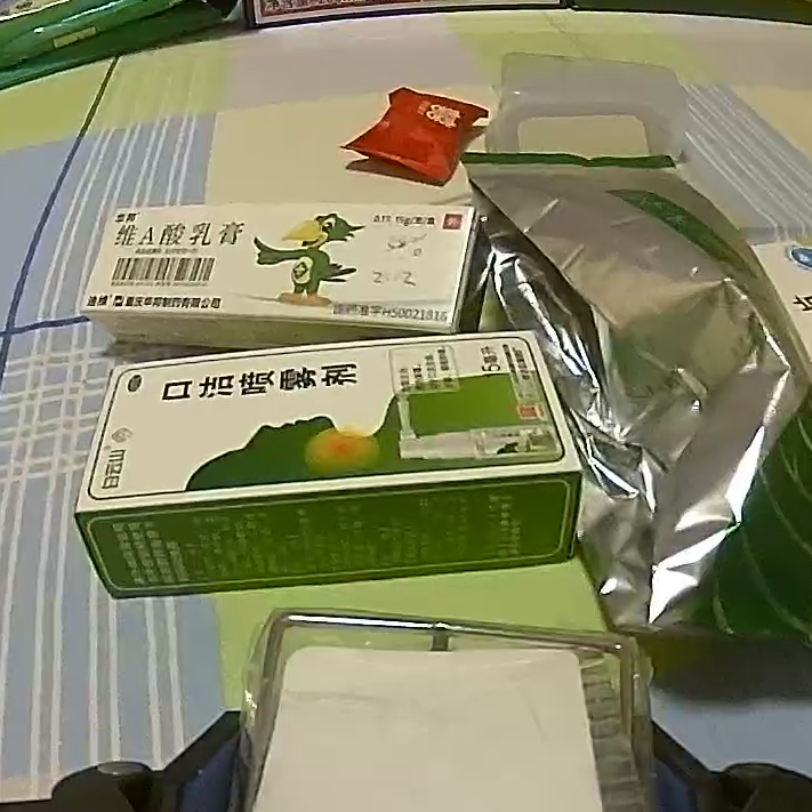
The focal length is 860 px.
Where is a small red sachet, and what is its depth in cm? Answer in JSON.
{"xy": [424, 130], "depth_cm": 33.6}
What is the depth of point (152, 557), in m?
0.19
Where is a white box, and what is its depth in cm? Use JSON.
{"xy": [183, 275], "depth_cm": 24.2}
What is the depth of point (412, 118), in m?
0.34
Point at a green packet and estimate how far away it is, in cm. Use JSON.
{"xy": [138, 1], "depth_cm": 43.4}
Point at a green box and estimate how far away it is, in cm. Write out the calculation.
Position in the image: (379, 456)
Edges: (84, 483), (572, 444)
Span in the image = sqrt((572 - 84)**2 + (483 - 444)**2) = 490 px
Actual span ~ 11.2 cm
Depth = focal length * actual span / span in the image = 860 * 11.2 / 490 = 19.7 cm
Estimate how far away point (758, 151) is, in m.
0.37
